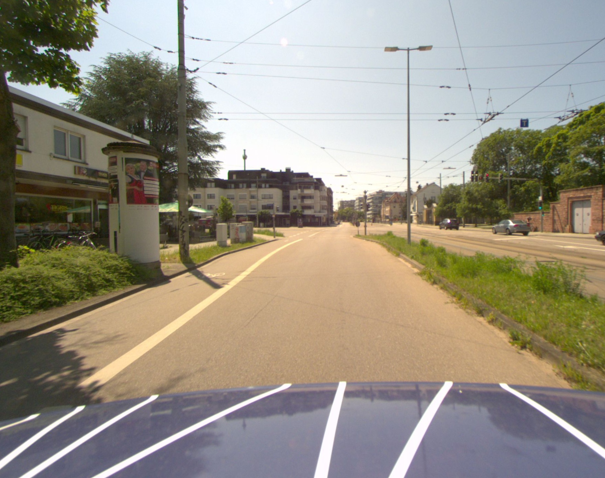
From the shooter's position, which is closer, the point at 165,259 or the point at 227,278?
the point at 227,278

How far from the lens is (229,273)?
11.4m

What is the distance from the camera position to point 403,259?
38.4ft

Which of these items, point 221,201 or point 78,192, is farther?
point 221,201

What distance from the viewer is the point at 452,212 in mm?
62545

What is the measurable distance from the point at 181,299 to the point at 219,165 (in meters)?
29.4

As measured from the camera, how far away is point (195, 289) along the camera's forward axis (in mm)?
9023

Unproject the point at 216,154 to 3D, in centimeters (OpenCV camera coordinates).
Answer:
(-955, -981, 3750)

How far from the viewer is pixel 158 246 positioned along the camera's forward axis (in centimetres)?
1144

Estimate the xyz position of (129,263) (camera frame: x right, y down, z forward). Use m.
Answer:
(-5.26, 0.75, 10.63)

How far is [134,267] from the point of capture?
9375 mm

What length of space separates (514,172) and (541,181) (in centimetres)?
324

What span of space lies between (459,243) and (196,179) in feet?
89.8

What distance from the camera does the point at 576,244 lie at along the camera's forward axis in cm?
1693

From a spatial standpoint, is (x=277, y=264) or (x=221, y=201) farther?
(x=221, y=201)

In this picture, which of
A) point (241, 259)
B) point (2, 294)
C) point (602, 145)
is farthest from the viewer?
point (602, 145)

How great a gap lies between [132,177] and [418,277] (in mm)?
9208

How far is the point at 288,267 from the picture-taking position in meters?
12.3

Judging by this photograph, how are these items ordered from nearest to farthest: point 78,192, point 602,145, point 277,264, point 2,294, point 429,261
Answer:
point 2,294 → point 429,261 → point 277,264 → point 78,192 → point 602,145

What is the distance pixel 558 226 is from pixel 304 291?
101 ft

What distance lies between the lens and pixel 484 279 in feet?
22.7

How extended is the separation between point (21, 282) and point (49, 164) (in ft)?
38.5

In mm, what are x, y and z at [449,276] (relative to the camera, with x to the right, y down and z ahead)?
(3686, 942, 7419)
